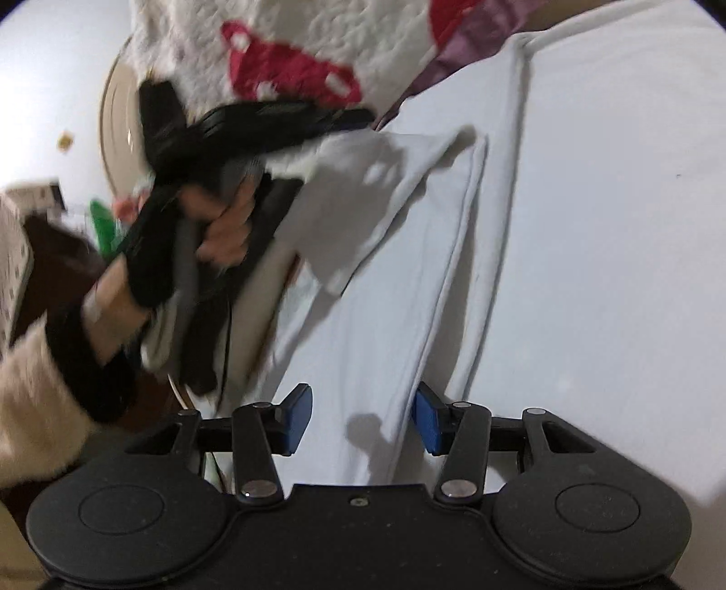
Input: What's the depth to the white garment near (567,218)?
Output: The white garment near (567,218) sits about 13.4 cm away.
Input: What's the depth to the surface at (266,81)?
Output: The surface at (266,81) sits about 41.7 cm away.
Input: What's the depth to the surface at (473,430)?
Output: The surface at (473,430) sits about 8.0 cm away.
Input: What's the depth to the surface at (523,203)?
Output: The surface at (523,203) sits about 16.1 cm away.
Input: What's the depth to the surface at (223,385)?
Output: The surface at (223,385) sits about 43.3 cm away.
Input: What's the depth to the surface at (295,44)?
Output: The surface at (295,44) sits about 32.7 cm away.
